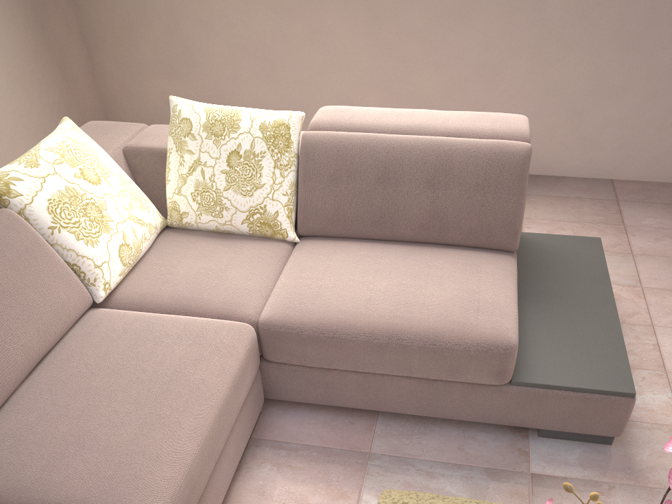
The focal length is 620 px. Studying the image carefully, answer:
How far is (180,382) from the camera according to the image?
1.62 meters

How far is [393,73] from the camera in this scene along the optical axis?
12.1 feet

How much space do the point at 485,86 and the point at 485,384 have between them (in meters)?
2.19

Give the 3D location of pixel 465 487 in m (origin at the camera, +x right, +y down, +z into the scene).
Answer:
(0.39, 0.69, 1.75)

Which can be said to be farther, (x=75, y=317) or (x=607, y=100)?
(x=607, y=100)

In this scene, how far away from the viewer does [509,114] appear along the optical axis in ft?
7.93

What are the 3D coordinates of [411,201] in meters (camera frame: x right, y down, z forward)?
(0.26, -0.17, 2.23)

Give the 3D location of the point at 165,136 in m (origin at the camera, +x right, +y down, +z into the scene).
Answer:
(-0.66, -0.43, 2.63)

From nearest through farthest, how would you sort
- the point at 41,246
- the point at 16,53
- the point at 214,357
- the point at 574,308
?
the point at 214,357 < the point at 41,246 < the point at 574,308 < the point at 16,53

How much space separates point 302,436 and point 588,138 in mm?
2522

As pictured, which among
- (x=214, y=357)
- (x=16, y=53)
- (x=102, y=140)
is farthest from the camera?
(x=16, y=53)

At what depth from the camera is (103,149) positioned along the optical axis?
2288 mm

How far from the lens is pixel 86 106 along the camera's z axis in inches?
156

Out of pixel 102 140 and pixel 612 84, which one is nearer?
pixel 102 140

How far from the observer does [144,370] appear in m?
1.67

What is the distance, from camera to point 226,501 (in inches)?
68.4

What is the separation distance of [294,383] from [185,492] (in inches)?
26.0

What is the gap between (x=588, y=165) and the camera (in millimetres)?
3681

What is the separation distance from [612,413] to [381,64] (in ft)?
8.02

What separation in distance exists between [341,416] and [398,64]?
2.24m

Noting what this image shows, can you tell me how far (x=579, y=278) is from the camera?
233cm

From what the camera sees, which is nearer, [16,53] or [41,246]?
[41,246]

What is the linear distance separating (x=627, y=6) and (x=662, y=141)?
700mm
